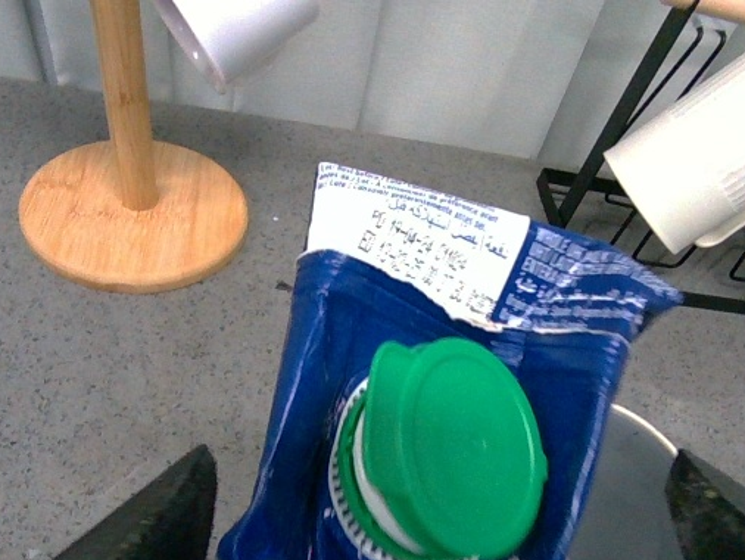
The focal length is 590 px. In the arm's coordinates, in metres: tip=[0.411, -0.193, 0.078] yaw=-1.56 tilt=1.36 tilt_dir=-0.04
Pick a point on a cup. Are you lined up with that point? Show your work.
Cup: pixel (726, 155)
Spot straight below the gripper: (442, 469)
Gap right in the picture: about 0.194 m
Gap up in the picture: about 0.262 m
Picture right, in the arm's axes = (cos(yaw), sin(yaw)) = (cos(-1.56), sin(-1.56)) = (0.011, -1.000)
Picture up, in the arm's axes = (-sin(yaw), cos(yaw)) = (1.000, 0.011)
Move = gap right * picture right + gap up * picture up = 0.194 * (0.011, -1.000) + 0.262 * (1.000, 0.011) = (0.264, -0.191) m
Target = tip + move = (0.411, -0.193) + (0.264, -0.191) = (0.675, -0.384) m
Distance to move = sqrt(0.264^2 + (-0.191)^2) = 0.326 m
Lined up (within 0.02 m)? 0.326 >= 0.02, so no
